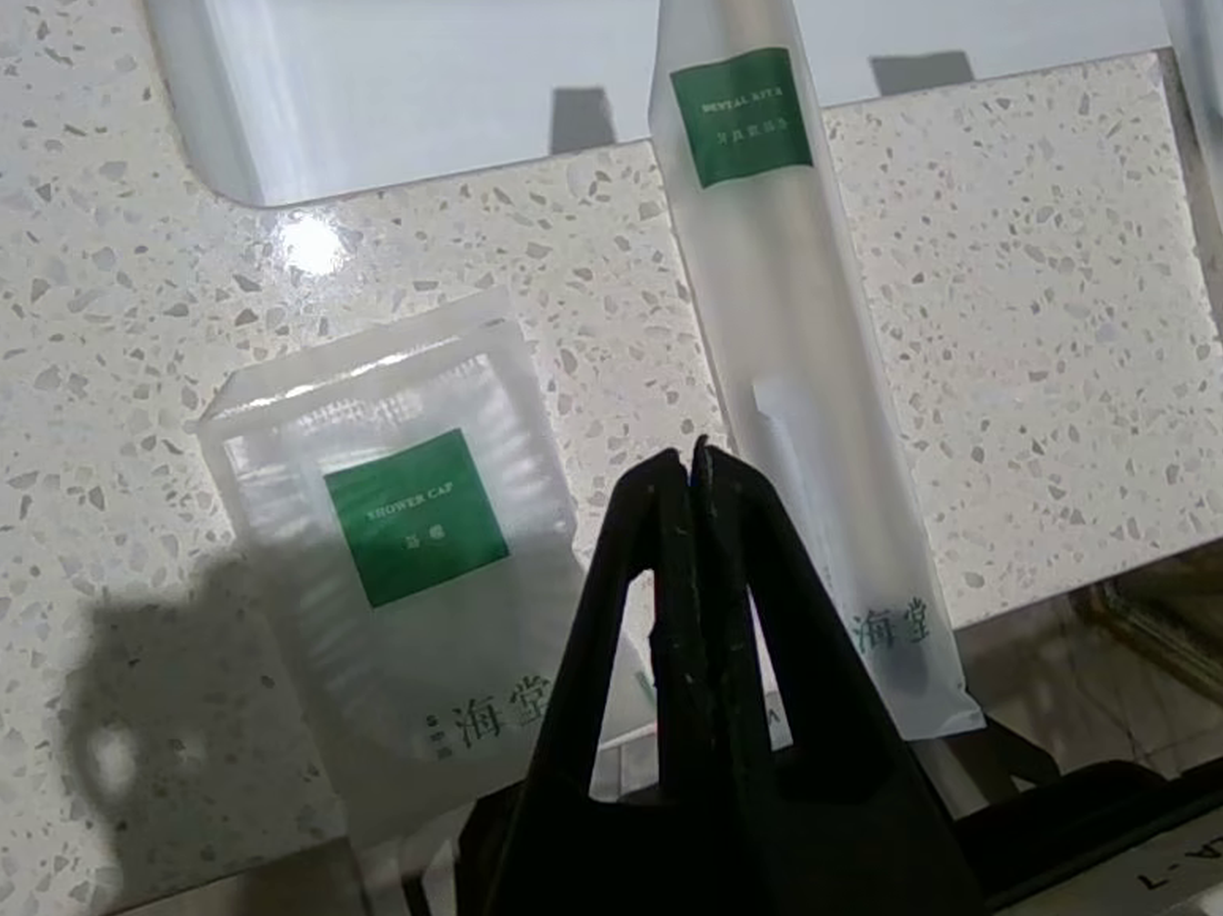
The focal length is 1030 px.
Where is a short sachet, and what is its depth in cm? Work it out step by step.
Position in the image: (398, 526)
Edges: (271, 621), (573, 506)
Apparent span = √((573 - 271)² + (621 - 506)²) = 323 px
True span ≈ 6.3 cm
Distance from the camera = focal length · true span / apparent span = 1030 · 6.3 / 323 = 20.1 cm
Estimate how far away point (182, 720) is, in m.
0.199
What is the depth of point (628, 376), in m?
0.227
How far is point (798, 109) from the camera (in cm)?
23.1
